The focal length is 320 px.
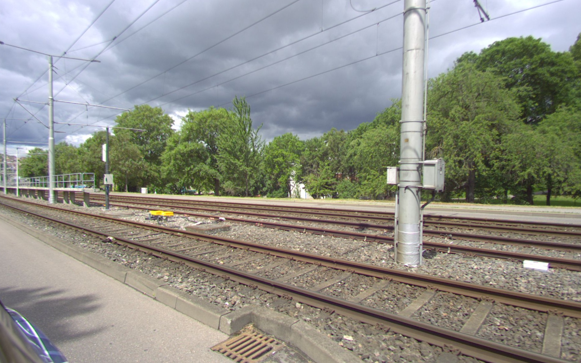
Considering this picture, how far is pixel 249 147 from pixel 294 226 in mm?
27105

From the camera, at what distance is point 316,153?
6052 cm

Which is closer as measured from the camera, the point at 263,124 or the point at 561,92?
the point at 561,92

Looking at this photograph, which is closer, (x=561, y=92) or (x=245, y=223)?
(x=245, y=223)

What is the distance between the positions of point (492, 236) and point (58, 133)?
27812 mm

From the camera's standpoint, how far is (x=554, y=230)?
766cm

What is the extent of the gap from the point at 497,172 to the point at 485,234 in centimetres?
2749

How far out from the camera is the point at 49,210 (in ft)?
60.8

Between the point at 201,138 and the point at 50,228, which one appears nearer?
the point at 50,228

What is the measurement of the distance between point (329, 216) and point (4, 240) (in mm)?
9810

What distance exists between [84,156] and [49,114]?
97.8ft

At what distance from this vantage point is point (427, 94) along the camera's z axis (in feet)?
17.5

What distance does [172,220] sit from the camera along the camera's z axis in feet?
40.1

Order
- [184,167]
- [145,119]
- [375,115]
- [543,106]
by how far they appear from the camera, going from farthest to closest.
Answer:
[145,119], [375,115], [184,167], [543,106]

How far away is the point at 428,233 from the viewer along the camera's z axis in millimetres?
8016

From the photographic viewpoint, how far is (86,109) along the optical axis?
2487 cm

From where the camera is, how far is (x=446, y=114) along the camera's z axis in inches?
967

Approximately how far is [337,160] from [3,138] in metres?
51.3

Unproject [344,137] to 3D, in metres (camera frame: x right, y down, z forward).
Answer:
(10.57, -8.43, 62.80)

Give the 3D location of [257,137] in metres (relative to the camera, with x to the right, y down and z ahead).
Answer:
(-3.93, -5.20, 38.28)

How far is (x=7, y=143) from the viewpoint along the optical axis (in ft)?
150

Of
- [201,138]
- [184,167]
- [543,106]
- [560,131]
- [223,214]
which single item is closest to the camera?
[223,214]

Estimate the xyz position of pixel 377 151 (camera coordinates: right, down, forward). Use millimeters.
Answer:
(7206, -2443, 26587)
